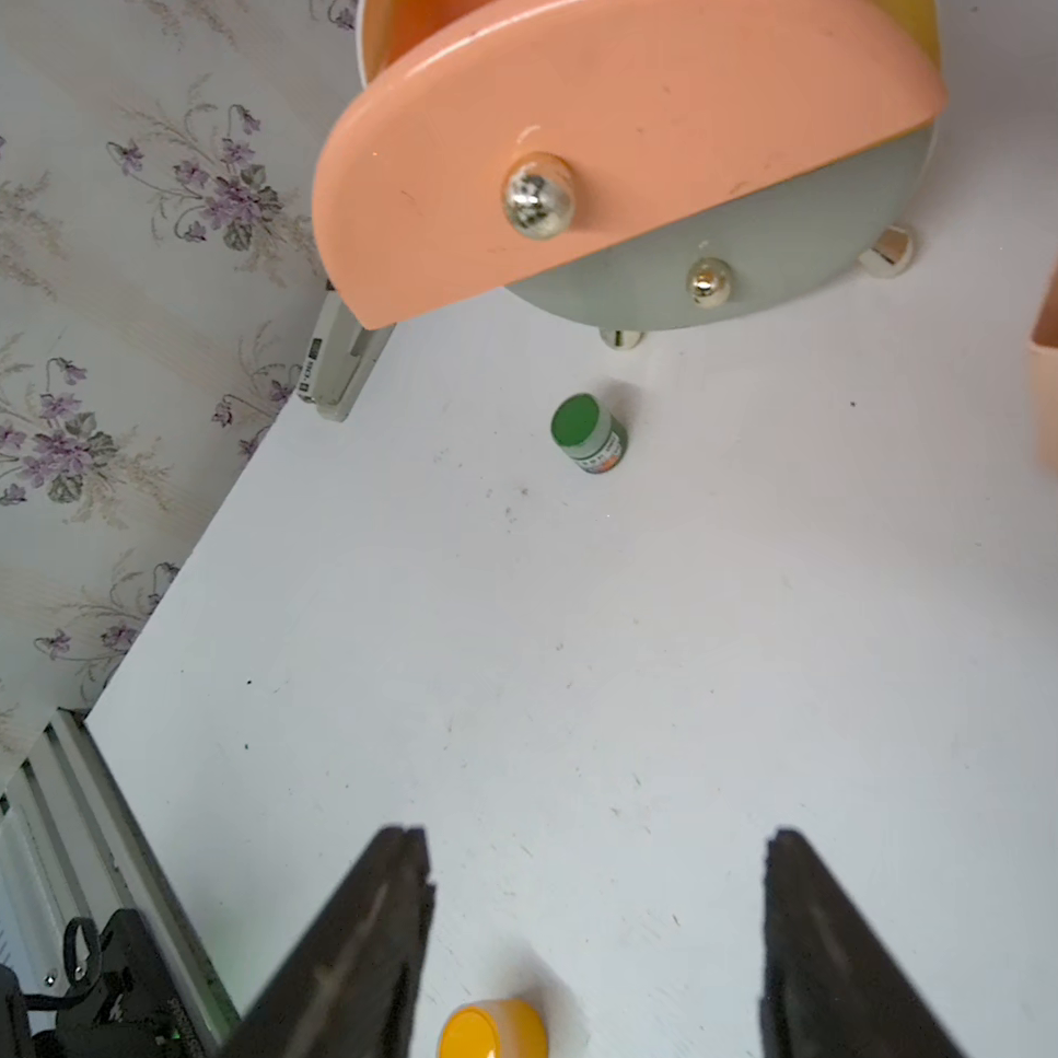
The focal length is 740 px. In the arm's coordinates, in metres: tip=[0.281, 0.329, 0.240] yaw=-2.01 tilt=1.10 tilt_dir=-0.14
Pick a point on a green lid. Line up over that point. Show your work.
Green lid: pixel (577, 418)
Going straight down, the gripper lands at: (900, 918)
Offset right in the image: about -0.116 m
Offset up in the image: about 0.221 m
Image right, in the arm's axes = (cos(yaw), sin(yaw)) = (cos(-2.01), sin(-2.01)) = (-0.425, -0.905)
Image up, in the arm's axes = (-sin(yaw), cos(yaw)) = (0.905, -0.425)
Move = offset right * image right + offset up * image up = -0.116 * (-0.425, -0.905) + 0.221 * (0.905, -0.425) = (0.249, 0.011) m
Target = tip + move = (0.281, 0.329) + (0.249, 0.011) = (0.530, 0.340) m
Distance to move = sqrt(0.249^2 + 0.011^2) = 0.249 m
Lined up before moving (within 0.02 m)? 0.249 >= 0.02, so no
